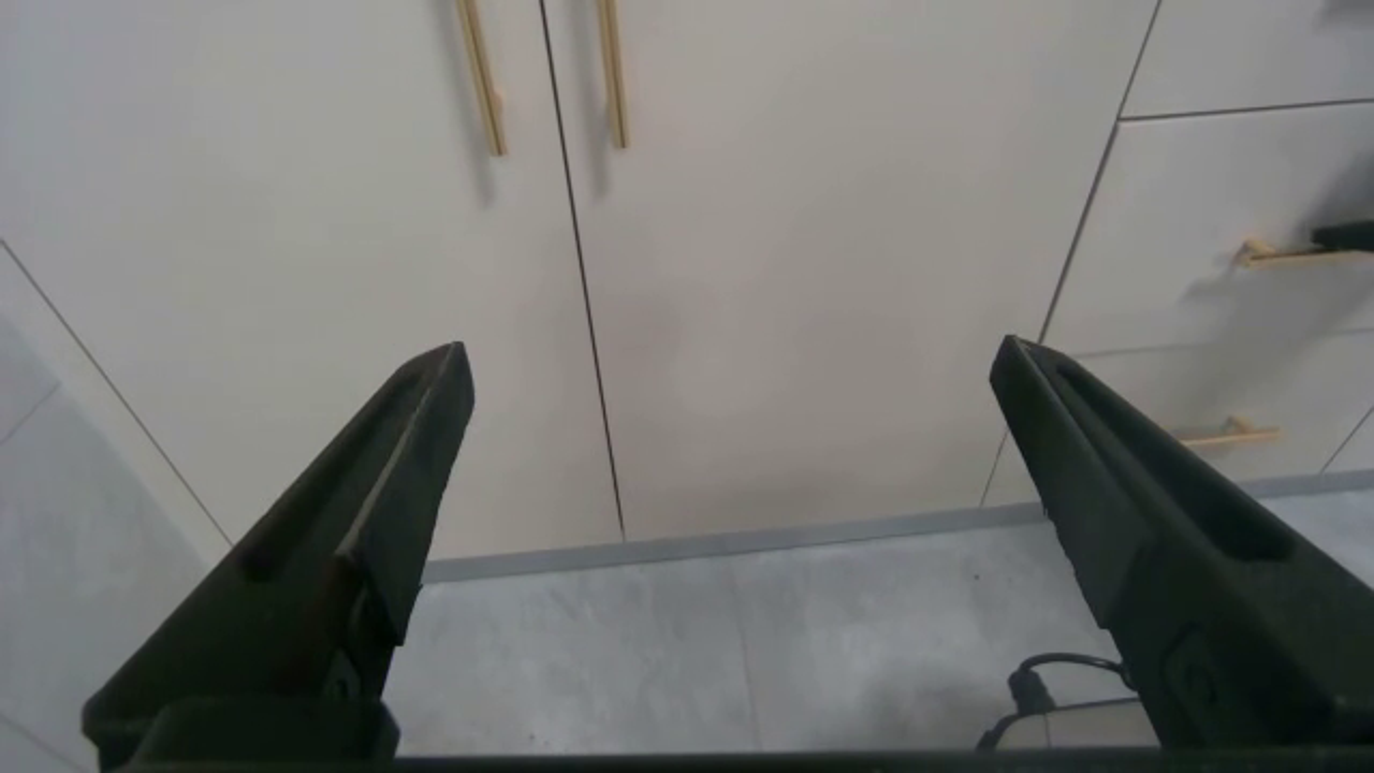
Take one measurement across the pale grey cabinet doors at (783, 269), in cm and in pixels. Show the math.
True size ≈ 39.1 cm
Edges: (593, 269), (1059, 269)
Size in pixels = 1059 - 593 = 466 px
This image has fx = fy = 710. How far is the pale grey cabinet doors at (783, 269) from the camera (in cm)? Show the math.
Depth = focal length × true size / size in pixels = 710 × 39.1 / 466 = 59.6 cm
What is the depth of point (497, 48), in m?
0.434
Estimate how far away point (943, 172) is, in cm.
52.4
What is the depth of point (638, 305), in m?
0.569
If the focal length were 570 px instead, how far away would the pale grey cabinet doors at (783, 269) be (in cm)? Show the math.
Depth = focal length × true size / size in pixels = 570 × 39.1 / 466 = 47.8 cm
